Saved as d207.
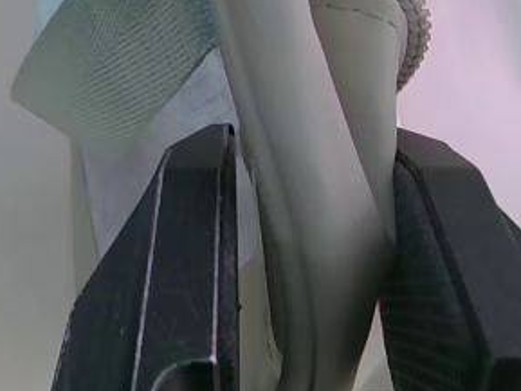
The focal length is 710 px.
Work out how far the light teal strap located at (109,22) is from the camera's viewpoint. 12.4 centimeters
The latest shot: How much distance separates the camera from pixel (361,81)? 8.3 centimeters
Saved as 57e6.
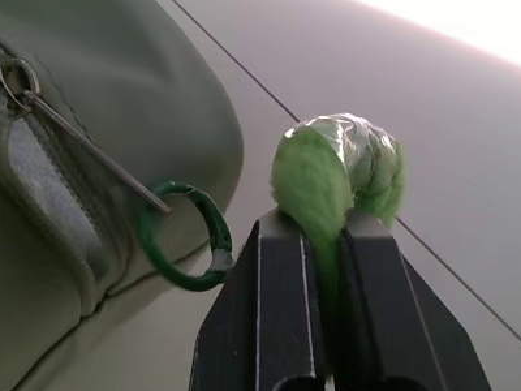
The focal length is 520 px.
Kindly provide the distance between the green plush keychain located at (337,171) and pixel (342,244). 1.5 centimeters
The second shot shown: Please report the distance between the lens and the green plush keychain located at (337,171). 8.6 centimeters
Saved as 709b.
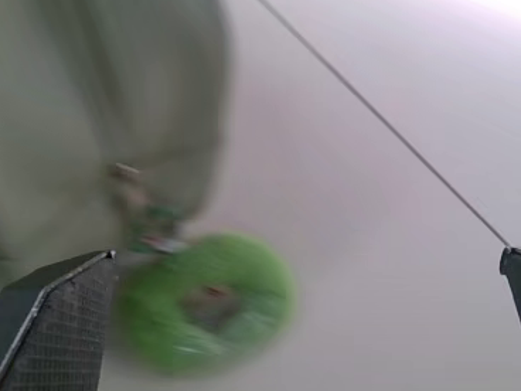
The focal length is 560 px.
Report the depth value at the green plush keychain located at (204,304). 21.1 centimeters
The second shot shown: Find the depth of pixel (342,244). 7.7 centimeters
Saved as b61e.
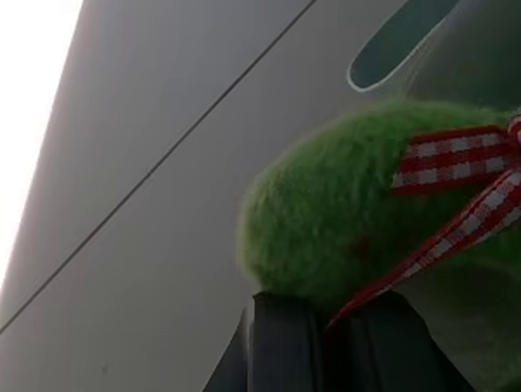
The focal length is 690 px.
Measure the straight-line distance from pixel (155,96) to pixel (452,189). 25.5 centimeters
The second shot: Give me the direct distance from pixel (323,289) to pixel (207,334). 2.0 centimeters
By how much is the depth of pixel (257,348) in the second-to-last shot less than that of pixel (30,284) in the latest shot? 5.6 centimeters
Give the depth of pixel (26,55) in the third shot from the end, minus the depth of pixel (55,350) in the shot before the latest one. 3.3 centimeters
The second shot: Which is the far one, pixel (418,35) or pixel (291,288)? pixel (418,35)
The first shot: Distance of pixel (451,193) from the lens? 7.3 centimeters
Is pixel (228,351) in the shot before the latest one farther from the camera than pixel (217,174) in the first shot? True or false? true
